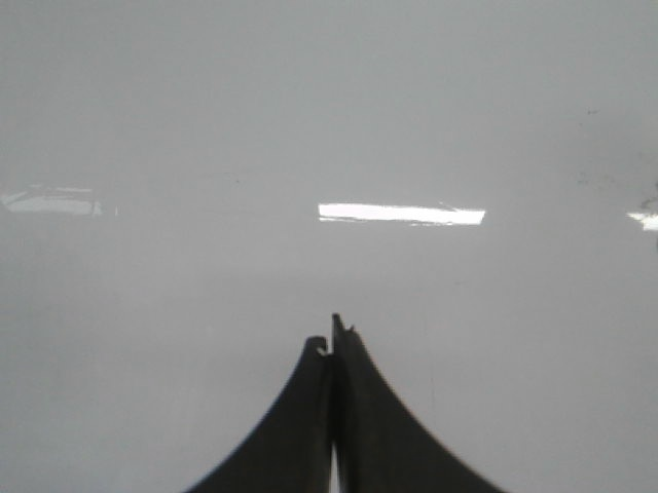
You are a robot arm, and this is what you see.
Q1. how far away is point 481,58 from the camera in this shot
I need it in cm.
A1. Roughly 42.5 cm.

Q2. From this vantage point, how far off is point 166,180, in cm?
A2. Roughly 43.5 cm.

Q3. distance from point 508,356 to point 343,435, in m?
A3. Roughly 0.367 m.

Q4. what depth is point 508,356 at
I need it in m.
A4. Roughly 0.412 m.

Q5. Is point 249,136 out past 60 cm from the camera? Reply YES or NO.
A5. NO.

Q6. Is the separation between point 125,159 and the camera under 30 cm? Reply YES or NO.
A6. NO.

